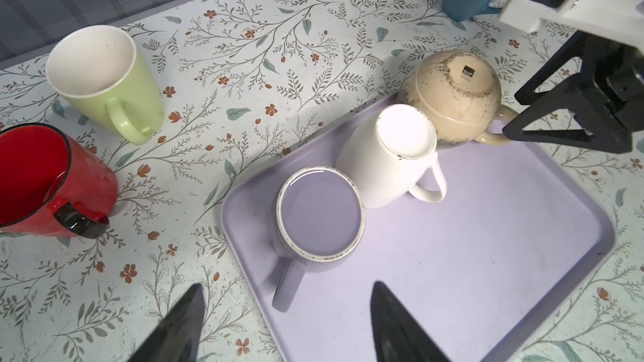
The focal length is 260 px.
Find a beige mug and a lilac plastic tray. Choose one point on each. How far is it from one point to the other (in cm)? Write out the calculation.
Beige mug: pixel (453, 87), depth ≈ 26.4 cm
Lilac plastic tray: pixel (482, 258), depth ≈ 28.5 cm
Offset in the image plane ≈ 17.6 cm
Depth offset = 28.5 - 26.4 = 2.1 cm
Straight-line distance = sqrt(offset in the image plane^2 + depth offset^2) = sqrt(17.6^2 + 2.1^2) = 17.7 cm
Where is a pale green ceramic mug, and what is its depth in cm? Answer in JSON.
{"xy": [98, 72], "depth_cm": 29.5}
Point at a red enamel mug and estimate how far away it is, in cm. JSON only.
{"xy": [36, 185], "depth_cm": 27.7}
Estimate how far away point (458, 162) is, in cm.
32.8
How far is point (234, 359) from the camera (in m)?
0.247
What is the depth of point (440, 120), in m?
0.275
